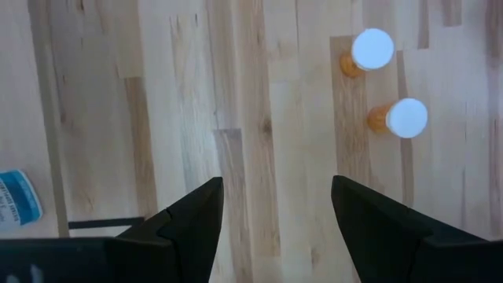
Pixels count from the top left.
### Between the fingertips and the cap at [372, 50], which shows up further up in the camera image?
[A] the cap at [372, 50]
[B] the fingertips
[A] the cap at [372, 50]

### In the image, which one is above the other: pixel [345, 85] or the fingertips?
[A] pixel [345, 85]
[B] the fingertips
[A] pixel [345, 85]

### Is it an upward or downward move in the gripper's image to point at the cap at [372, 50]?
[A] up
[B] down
[A] up

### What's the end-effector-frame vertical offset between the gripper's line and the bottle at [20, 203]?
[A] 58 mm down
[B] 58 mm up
[A] 58 mm down

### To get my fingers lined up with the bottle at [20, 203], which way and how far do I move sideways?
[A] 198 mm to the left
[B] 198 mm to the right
[A] 198 mm to the left

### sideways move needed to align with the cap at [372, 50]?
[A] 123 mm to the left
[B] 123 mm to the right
[B] 123 mm to the right

